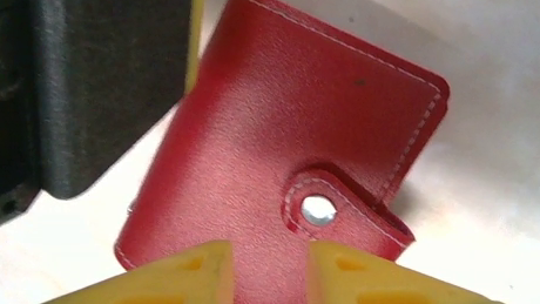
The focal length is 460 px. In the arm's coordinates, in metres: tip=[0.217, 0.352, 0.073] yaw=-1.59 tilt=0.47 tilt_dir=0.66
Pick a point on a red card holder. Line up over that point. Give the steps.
Red card holder: at (299, 112)
Going straight down, the gripper lands at: (318, 189)
Offset right in the image ~ -0.005 m
Offset up in the image ~ 0.023 m
Image right, in the arm's axes = (cos(yaw), sin(yaw)) = (cos(-1.59), sin(-1.59)) = (-0.019, -1.000)
Image up, in the arm's axes = (-sin(yaw), cos(yaw)) = (1.000, -0.019)
Move = offset right * image right + offset up * image up = -0.005 * (-0.019, -1.000) + 0.023 * (1.000, -0.019) = (0.023, 0.005) m
Target = tip + move = (0.217, 0.352) + (0.023, 0.005) = (0.240, 0.357) m
Length of the move = sqrt(0.023**2 + 0.005**2) = 0.024 m
Lined up before the move (within 0.02 m)? 0.024 >= 0.02, so no
